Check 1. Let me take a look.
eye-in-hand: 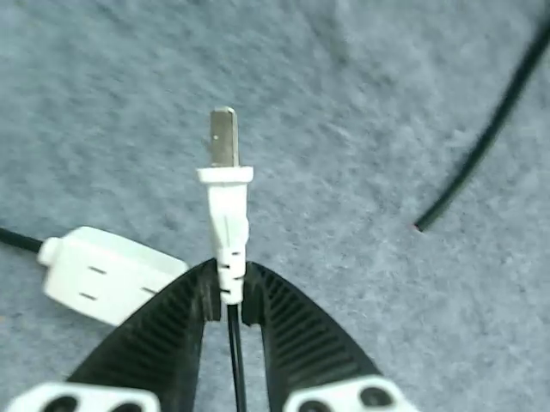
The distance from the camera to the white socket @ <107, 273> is 160 millimeters.
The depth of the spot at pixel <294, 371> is 85 millimeters.
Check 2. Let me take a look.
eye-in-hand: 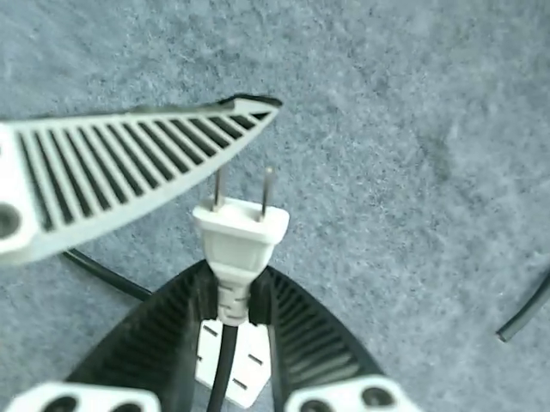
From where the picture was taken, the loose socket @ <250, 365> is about 174 millimeters away.
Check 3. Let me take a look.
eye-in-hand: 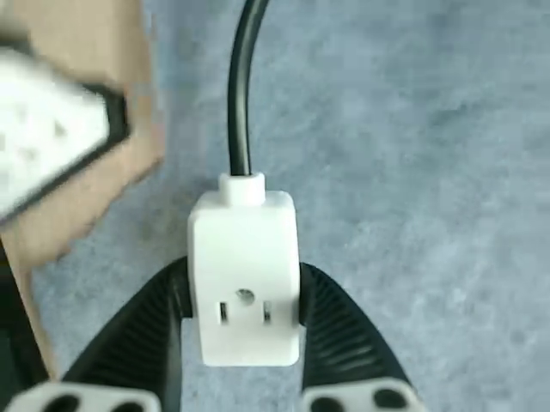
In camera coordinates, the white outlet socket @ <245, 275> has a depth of 110 millimeters.
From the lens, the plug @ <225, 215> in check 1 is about 109 millimeters away.
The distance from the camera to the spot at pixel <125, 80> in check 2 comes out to 201 millimeters.
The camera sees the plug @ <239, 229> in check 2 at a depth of 106 millimeters.
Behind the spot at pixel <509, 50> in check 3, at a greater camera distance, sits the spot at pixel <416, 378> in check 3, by 44 millimeters.
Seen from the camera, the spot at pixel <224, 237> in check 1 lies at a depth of 111 millimeters.
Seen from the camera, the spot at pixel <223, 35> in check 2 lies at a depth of 206 millimeters.
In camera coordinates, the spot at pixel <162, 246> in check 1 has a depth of 178 millimeters.
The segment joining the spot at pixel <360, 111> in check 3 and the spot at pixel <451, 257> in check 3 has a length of 69 millimeters.
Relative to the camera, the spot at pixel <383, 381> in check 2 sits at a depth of 81 millimeters.
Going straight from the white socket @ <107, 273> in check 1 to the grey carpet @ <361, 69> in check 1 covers 138 millimeters.
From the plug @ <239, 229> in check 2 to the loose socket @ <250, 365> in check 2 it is 94 millimeters.
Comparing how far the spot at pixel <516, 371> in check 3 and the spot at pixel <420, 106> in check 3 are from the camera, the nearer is the spot at pixel <420, 106> in check 3.
